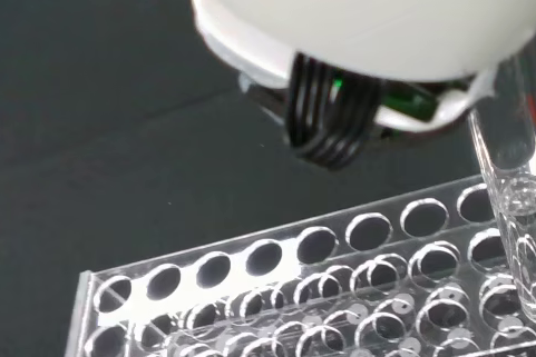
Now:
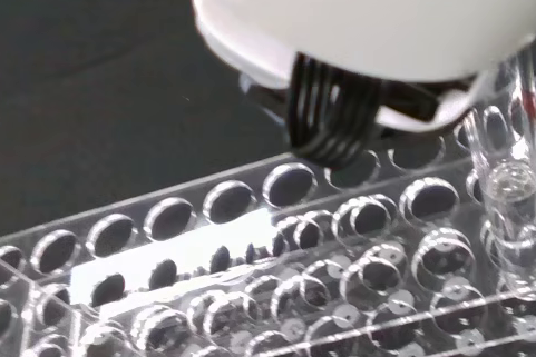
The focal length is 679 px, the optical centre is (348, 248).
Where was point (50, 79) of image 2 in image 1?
[137, 125]
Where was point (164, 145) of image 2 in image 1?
[241, 188]
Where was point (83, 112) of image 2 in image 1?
[167, 156]
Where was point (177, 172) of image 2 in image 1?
[254, 214]
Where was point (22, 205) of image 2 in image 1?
[113, 238]
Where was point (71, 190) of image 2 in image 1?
[158, 226]
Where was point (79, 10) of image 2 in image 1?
[163, 63]
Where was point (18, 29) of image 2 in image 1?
[107, 78]
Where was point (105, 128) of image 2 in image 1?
[188, 171]
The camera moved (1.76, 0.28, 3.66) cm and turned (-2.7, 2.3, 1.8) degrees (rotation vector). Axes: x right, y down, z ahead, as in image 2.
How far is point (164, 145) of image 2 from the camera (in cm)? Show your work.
Same point in image 1: (241, 188)
Lens distortion: small
Without the rotation = (241, 188) rotated by (2.7, -2.3, -1.8) degrees = (210, 159)
Shift in x = 210 - 164 = 46 px
Pixels from centre = 210 - 348 = -138 px
Depth = (focal length · move right - pixels from centre · move ahead) / shift = (679 · 1.76 - (-138) · 3.66) / 46 = (1195.04 - (-505.08)) / 46 = 1700.12 / 46 = 37.0 cm
